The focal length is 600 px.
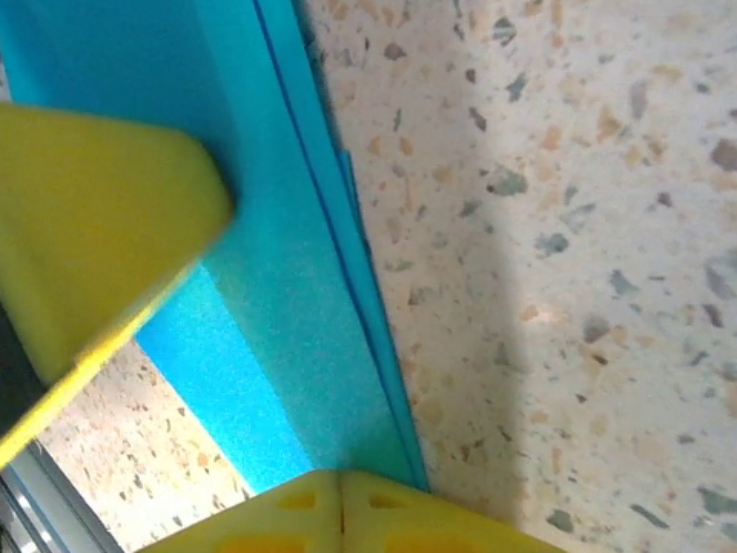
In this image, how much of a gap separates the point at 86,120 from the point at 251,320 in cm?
4.0

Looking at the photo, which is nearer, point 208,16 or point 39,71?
point 208,16

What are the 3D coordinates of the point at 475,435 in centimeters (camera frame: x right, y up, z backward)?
(1.3, -2.0, -7.6)

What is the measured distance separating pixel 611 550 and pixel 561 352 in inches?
0.92

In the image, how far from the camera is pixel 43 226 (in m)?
0.066

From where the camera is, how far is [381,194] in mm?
77

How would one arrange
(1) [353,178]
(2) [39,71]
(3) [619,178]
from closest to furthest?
(3) [619,178] → (1) [353,178] → (2) [39,71]

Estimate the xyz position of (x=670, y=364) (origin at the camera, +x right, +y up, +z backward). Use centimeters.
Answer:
(2.9, -0.9, -5.9)

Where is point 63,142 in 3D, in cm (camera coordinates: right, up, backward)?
(-3.7, 1.6, -7.1)

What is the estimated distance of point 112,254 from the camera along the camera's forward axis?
0.072 metres

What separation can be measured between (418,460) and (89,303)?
47 mm

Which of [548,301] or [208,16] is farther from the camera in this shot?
[208,16]

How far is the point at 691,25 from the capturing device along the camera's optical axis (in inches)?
2.05

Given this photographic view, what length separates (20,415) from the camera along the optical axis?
6.4 cm

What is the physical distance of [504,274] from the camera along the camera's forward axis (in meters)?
0.069

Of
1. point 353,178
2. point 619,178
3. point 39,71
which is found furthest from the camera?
point 39,71

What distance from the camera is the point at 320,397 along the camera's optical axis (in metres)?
0.092

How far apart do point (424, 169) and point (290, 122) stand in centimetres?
2.2

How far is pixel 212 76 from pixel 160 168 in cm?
1.8

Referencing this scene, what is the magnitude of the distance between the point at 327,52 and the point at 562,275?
0.041 metres

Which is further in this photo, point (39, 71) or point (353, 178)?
point (39, 71)

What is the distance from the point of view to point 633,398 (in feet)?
0.205

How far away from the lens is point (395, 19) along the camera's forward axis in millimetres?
70
